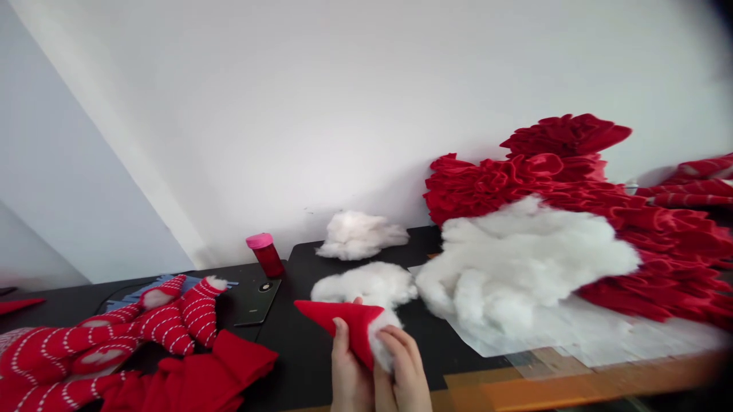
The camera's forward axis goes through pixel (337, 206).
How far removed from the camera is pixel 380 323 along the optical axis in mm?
255

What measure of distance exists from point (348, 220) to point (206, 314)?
18.33 inches

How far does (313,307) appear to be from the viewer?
298 millimetres

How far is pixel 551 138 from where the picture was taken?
0.488 meters

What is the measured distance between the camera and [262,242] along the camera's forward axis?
0.533 m

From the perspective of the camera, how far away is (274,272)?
1.917 feet

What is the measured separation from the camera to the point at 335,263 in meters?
0.623

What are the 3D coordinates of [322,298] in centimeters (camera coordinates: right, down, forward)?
(-3.4, 28.4, 42.0)

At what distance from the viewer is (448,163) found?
0.618 meters

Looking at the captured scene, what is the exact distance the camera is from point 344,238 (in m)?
0.606

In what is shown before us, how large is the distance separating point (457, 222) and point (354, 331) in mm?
422

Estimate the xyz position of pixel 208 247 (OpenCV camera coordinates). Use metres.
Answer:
(-0.536, 0.224, 0.756)

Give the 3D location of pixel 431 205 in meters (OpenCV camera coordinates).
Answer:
(0.352, -0.008, 0.671)

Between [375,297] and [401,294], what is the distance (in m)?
0.058

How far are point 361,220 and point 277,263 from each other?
329mm

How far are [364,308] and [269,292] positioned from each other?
352mm

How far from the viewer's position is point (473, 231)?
43.7 cm

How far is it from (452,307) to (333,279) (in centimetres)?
26.5
